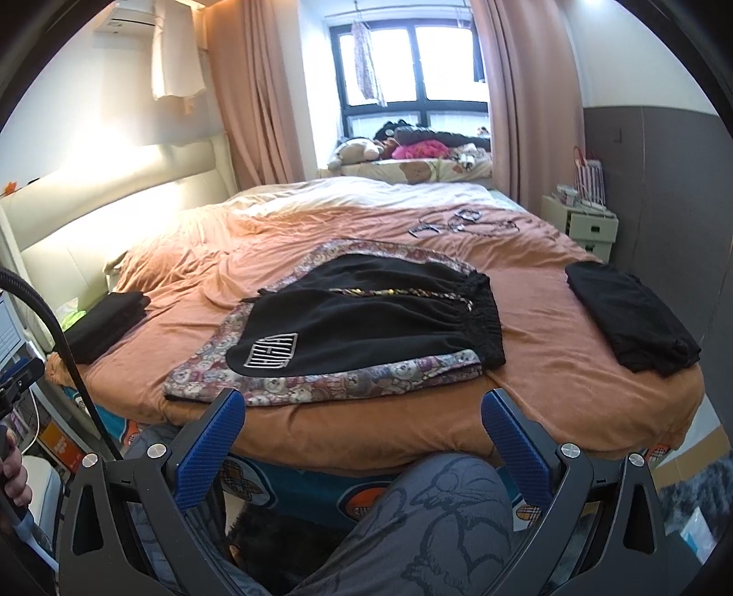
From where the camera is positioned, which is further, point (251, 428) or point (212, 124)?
point (212, 124)

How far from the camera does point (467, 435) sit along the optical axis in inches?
11.30

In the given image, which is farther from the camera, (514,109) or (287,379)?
(514,109)

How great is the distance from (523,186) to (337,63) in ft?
6.463

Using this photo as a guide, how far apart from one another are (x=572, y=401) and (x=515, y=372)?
9.3 cm

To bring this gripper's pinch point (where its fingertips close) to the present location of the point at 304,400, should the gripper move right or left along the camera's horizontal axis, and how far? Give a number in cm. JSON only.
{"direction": "left", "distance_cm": 6.9}

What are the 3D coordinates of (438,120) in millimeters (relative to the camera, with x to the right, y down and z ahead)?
(712, -1793, 2202)

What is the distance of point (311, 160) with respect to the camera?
1648 mm

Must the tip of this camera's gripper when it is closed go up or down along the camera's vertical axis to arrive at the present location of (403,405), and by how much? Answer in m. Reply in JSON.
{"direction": "down", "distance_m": 0.070}

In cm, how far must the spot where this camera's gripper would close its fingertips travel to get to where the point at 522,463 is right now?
7.6

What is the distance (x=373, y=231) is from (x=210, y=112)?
1652 millimetres

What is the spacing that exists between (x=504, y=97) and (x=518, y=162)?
462 mm

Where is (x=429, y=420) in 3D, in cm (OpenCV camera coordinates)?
(7.6, 12.1, 30.3)

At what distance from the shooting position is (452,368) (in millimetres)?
323

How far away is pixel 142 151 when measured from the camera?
104.5 cm

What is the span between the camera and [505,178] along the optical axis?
1.567m

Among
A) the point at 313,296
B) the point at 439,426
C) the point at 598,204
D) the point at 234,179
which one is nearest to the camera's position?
the point at 439,426

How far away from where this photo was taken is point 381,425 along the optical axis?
1.006ft

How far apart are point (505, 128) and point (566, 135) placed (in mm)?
471

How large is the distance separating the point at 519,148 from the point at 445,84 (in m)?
1.250

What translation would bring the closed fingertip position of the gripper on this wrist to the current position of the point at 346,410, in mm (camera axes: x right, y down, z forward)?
(-19, 76, 189)

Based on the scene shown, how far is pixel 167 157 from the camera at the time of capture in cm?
123.9

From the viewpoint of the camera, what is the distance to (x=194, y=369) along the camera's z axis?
0.383 metres

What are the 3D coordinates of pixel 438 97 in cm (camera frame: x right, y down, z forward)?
(71.6, -201.8, 209.5)

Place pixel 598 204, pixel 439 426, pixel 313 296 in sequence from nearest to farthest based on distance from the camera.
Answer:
pixel 439 426, pixel 313 296, pixel 598 204

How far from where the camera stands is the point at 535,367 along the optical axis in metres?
0.332

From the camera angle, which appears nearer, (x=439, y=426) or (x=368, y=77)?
(x=439, y=426)
